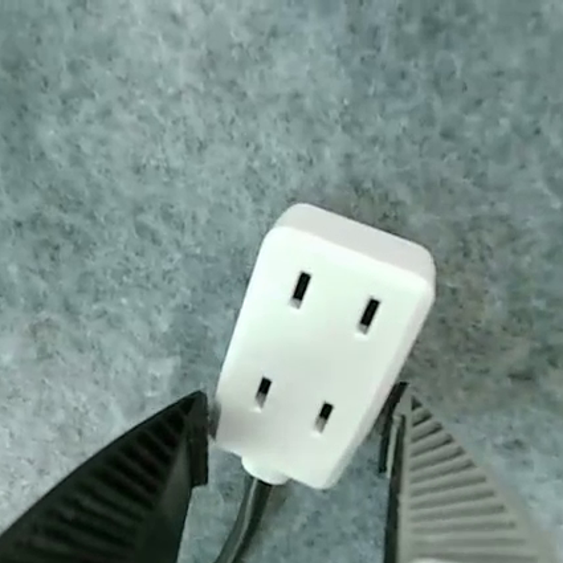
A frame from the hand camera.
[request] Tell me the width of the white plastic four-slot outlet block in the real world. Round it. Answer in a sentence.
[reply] The true width of the white plastic four-slot outlet block is 0.03 meters.
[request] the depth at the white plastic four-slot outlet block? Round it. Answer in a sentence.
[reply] The z-distance from the camera to the white plastic four-slot outlet block is 0.11 meters.
